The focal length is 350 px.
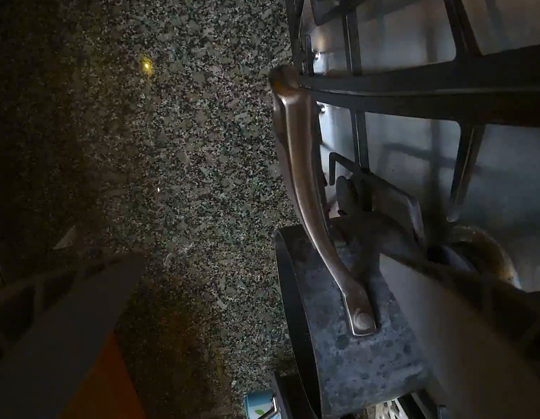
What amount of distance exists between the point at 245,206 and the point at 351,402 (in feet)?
1.635

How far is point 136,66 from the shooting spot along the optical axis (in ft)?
1.803

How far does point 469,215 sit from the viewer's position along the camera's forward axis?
196mm

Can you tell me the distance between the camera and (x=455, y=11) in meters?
0.159

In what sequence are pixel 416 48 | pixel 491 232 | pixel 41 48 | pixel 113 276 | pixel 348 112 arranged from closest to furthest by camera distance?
pixel 113 276
pixel 491 232
pixel 416 48
pixel 348 112
pixel 41 48

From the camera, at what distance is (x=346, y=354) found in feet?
0.588

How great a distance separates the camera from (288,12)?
1.641 ft

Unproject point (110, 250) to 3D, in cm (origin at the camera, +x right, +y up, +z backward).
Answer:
(-30.2, -8.3, -65.1)

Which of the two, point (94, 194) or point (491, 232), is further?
point (94, 194)

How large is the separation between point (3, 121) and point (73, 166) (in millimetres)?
149

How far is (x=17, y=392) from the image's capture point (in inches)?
2.41

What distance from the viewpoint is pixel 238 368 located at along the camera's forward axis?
2.567 ft

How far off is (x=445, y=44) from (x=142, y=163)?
54.0cm

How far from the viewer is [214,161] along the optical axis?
2.042 feet

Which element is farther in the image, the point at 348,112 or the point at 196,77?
the point at 196,77

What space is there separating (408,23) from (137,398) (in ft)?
2.887

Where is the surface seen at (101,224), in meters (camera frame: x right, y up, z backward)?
(-0.312, -0.032, -0.632)

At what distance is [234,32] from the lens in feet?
1.812

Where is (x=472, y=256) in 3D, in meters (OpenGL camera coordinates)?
(0.119, -0.029, -0.200)

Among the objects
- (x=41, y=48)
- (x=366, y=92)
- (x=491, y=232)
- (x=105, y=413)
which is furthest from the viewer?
(x=105, y=413)

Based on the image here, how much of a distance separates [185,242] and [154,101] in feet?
0.881

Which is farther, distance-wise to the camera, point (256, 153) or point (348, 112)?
point (256, 153)

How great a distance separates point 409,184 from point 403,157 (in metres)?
0.021
